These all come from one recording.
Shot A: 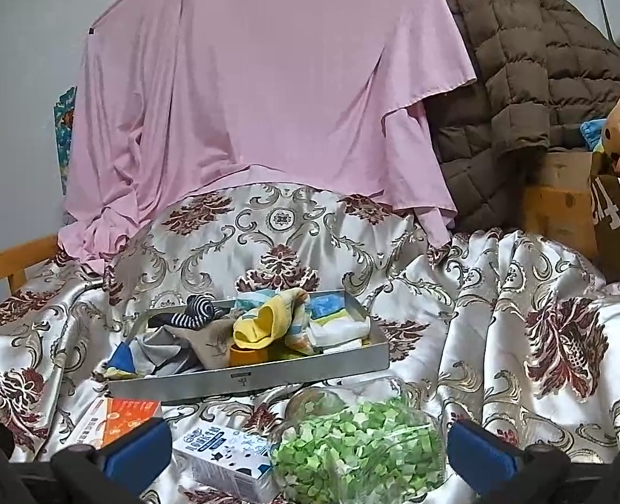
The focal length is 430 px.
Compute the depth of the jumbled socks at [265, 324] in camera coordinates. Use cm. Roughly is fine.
52 cm.
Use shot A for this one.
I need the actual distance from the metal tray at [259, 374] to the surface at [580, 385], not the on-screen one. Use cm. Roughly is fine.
36 cm.
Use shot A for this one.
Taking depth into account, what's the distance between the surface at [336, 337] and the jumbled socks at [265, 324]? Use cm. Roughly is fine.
10 cm.
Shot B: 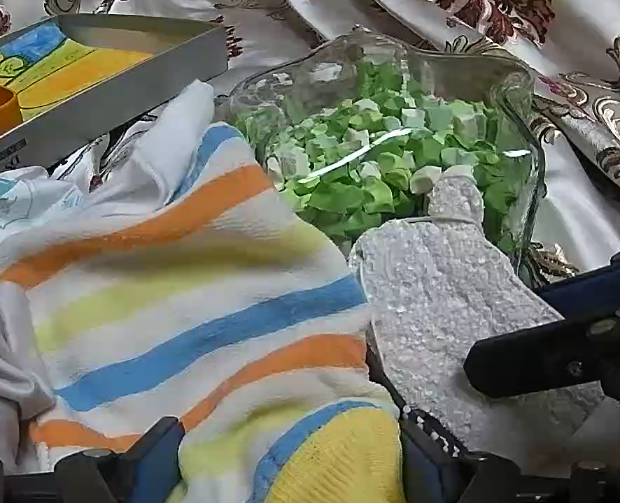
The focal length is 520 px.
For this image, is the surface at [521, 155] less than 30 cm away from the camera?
Yes.
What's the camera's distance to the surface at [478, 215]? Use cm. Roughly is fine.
17 cm.
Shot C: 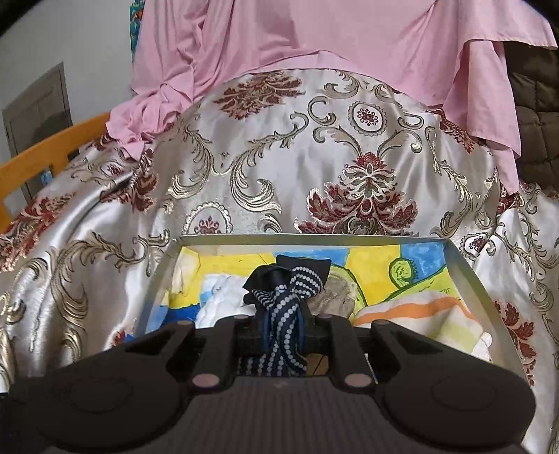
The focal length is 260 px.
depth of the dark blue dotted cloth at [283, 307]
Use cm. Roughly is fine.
12 cm.
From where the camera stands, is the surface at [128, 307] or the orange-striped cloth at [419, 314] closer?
The orange-striped cloth at [419, 314].
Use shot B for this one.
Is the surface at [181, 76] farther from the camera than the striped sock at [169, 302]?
Yes.
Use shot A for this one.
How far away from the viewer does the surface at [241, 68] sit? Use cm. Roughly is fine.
121 cm.
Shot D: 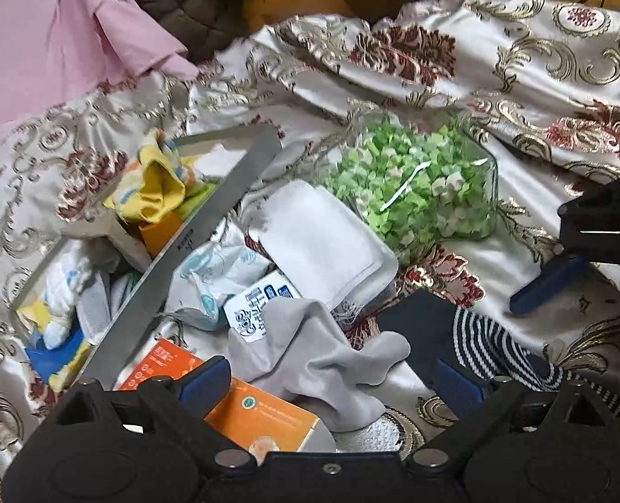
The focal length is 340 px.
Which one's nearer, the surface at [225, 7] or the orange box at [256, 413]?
The orange box at [256, 413].
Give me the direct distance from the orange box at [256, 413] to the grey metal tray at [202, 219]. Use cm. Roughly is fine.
21 cm.
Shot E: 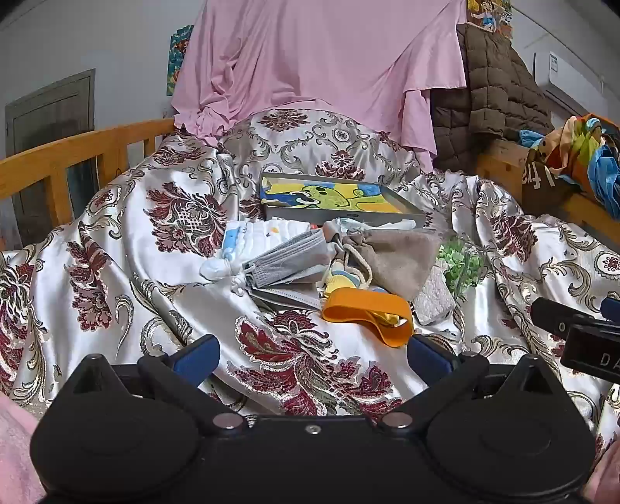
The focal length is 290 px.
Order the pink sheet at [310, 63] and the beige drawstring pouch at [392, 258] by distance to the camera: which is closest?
The beige drawstring pouch.
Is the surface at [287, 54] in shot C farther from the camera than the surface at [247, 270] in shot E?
Yes.
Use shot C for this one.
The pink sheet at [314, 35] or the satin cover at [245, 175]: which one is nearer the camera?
The satin cover.
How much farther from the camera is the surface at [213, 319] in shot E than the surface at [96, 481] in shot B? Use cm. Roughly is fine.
15 cm.
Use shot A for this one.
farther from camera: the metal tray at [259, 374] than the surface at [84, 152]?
No.
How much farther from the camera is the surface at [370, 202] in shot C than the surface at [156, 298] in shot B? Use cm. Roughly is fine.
16 cm.
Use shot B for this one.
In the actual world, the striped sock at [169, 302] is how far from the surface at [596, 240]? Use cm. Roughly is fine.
18 cm.
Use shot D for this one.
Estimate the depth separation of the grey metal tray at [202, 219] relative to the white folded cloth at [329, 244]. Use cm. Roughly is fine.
9 cm.
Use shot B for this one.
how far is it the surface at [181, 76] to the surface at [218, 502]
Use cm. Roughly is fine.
29 cm.
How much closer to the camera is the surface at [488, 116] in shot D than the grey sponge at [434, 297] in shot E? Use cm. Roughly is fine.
9 cm.
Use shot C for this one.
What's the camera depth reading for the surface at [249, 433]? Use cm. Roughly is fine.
4 cm.
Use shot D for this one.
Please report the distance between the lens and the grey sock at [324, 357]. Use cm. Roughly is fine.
16 cm.
